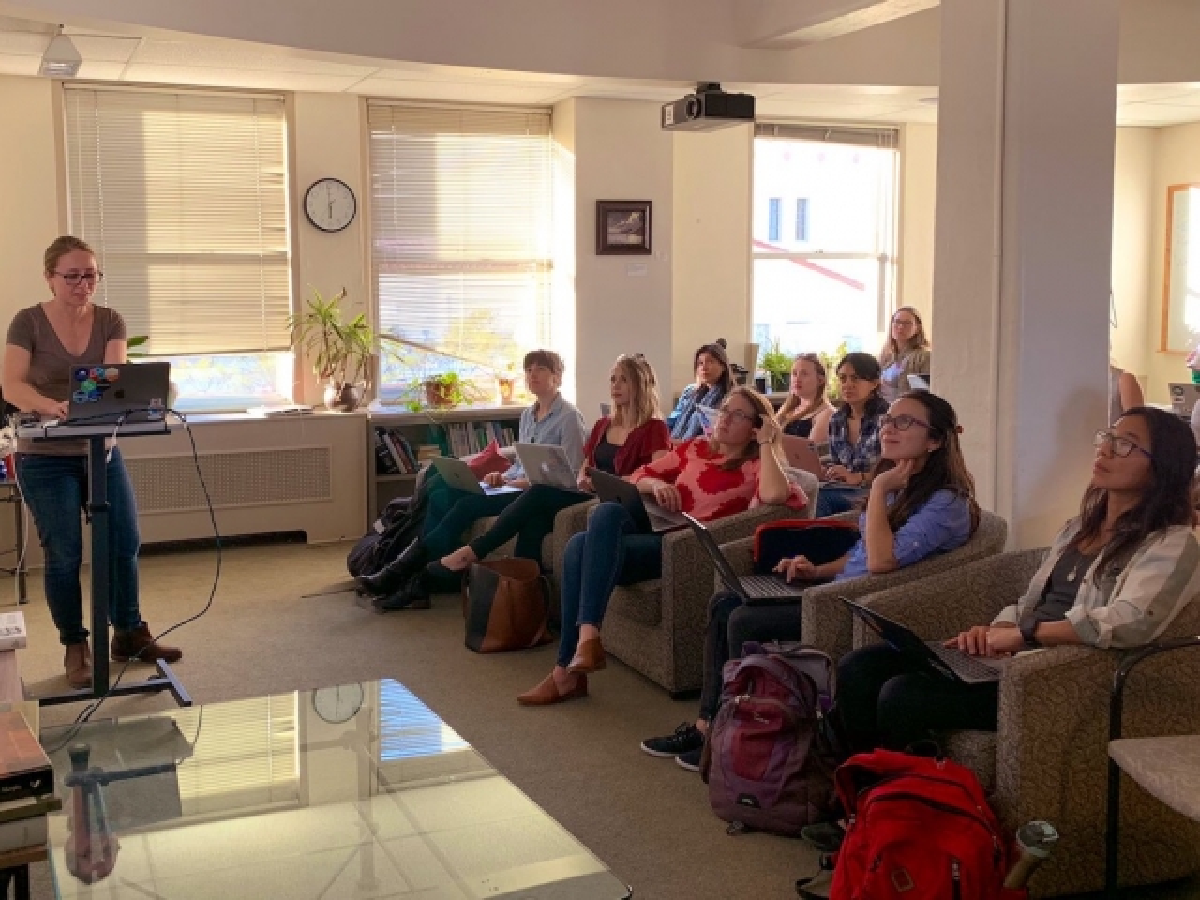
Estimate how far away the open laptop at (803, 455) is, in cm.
558.6
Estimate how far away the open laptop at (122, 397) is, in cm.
400.0
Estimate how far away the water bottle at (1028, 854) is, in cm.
283.8
